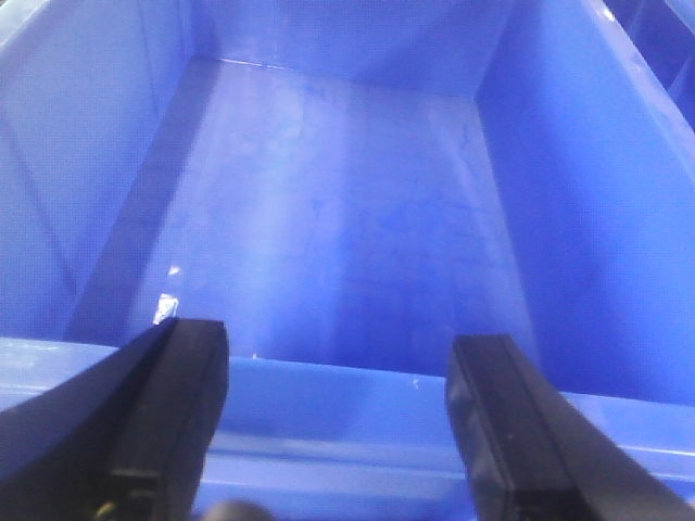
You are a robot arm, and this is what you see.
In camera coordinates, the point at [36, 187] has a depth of 28.0 centimetres.
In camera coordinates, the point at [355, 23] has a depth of 52.9 centimetres.
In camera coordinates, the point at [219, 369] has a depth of 10.9 centimetres.
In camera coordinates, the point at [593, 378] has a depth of 30.9 centimetres.
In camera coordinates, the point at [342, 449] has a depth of 16.7 centimetres.
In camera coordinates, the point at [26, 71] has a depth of 26.1 centimetres.
